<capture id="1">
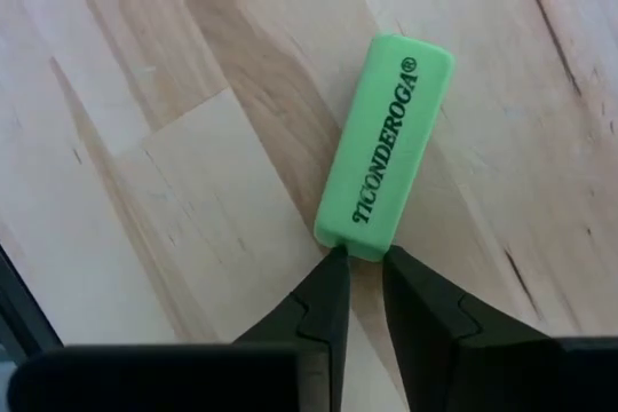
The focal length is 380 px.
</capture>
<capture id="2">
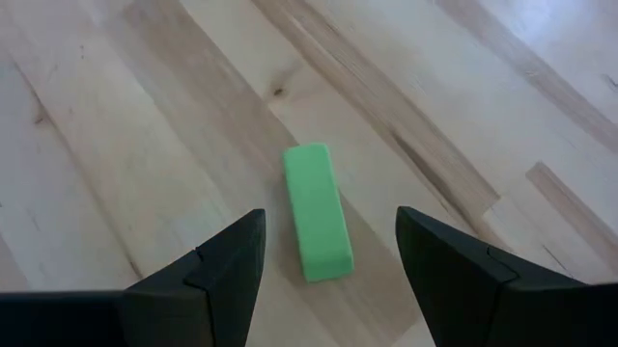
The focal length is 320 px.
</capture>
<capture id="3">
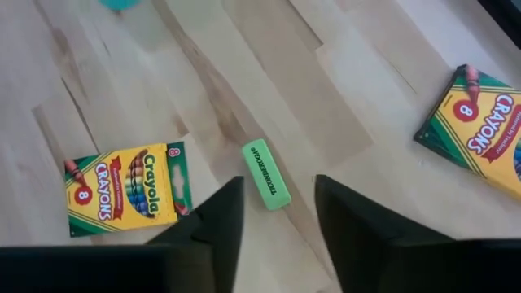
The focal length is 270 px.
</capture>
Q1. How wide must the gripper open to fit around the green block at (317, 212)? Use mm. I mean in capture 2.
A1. 22 mm.

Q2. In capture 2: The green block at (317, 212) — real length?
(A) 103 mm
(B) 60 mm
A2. B

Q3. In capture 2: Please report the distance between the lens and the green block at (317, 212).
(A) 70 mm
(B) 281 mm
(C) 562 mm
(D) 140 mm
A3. D

